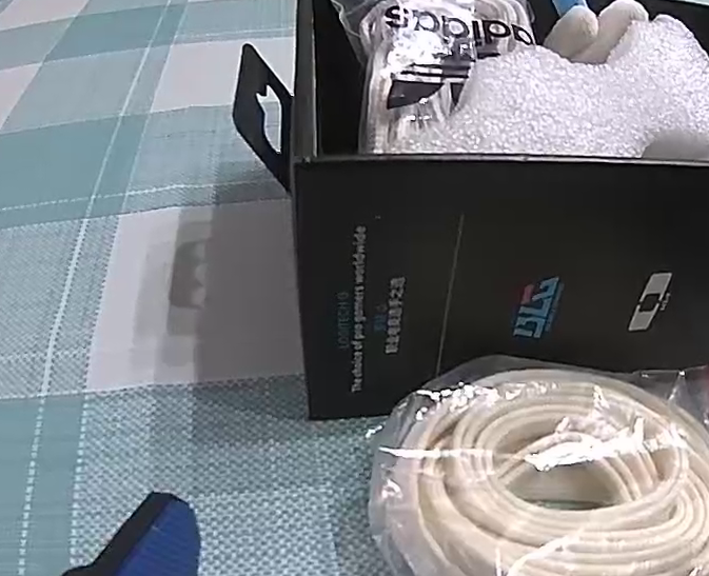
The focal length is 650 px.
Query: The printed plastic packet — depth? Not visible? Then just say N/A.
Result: The printed plastic packet sits about 0.167m away.
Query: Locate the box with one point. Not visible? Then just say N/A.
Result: (610, 263)
